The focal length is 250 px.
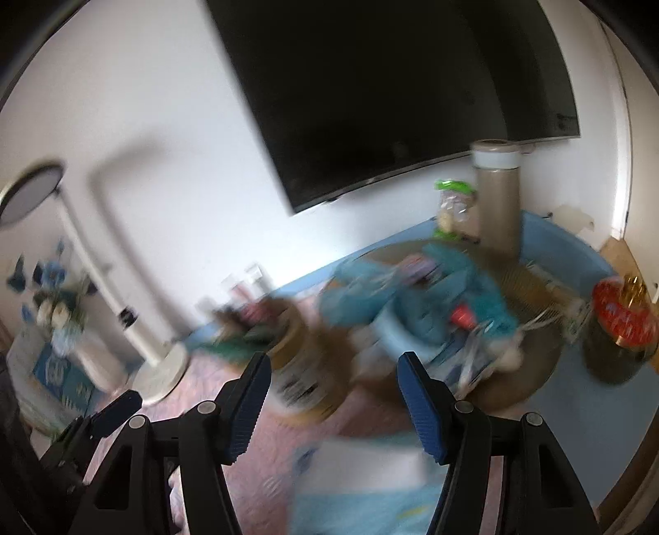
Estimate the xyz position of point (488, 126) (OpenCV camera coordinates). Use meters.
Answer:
(0.320, -0.334, 0.362)

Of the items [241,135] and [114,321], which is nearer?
[241,135]

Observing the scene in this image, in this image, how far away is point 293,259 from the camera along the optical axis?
51.4 centimetres

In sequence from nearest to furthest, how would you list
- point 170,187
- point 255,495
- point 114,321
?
point 255,495 < point 170,187 < point 114,321

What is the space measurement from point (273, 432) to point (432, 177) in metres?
0.576

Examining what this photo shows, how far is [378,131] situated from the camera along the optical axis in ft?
1.072

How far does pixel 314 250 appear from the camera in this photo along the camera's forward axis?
51.8 centimetres

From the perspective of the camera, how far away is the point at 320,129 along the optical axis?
30.5 cm

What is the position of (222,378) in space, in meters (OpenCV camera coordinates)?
(-0.177, 0.144, 0.368)

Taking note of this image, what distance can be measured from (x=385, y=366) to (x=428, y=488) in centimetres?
12.7

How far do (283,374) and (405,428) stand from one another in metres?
0.144

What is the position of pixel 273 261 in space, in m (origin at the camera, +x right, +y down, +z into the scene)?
(-0.118, -0.058, 0.503)

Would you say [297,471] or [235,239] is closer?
[297,471]

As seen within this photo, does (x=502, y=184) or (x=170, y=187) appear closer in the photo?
(x=502, y=184)

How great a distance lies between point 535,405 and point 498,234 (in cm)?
25.2

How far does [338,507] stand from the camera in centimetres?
16.5

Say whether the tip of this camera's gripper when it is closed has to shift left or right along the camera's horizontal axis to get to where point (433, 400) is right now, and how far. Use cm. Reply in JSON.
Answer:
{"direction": "right", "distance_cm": 3.4}

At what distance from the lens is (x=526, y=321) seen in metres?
0.246

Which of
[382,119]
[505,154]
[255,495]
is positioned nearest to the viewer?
[255,495]

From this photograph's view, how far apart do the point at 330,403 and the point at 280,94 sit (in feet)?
1.308

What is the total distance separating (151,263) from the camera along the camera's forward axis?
41.2cm

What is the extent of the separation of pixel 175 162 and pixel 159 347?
35.7 cm

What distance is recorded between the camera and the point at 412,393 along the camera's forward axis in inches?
3.63

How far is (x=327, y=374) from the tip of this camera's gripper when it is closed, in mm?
133

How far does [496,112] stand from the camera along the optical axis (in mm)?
348

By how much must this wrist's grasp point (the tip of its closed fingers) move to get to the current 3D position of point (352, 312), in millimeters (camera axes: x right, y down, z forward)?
(20, -15, 121)

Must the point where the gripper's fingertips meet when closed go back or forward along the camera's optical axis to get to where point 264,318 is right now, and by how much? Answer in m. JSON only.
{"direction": "forward", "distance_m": 0.104}
